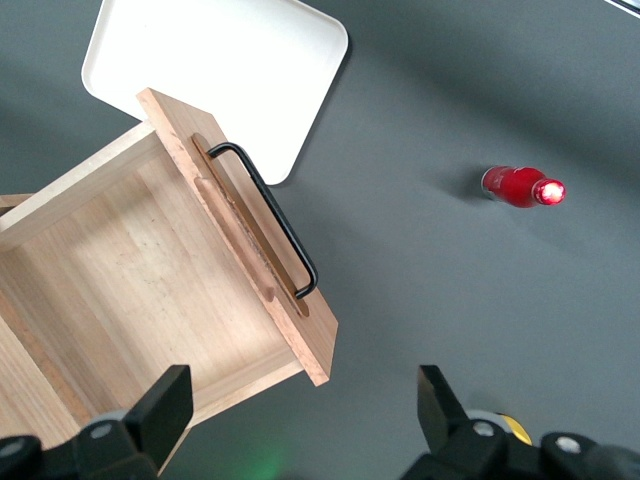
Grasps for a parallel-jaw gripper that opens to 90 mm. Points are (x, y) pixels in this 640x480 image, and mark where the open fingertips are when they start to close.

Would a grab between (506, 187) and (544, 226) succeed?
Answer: No

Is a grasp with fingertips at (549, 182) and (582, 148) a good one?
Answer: No

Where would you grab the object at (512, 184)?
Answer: [[531, 211], [541, 168]]

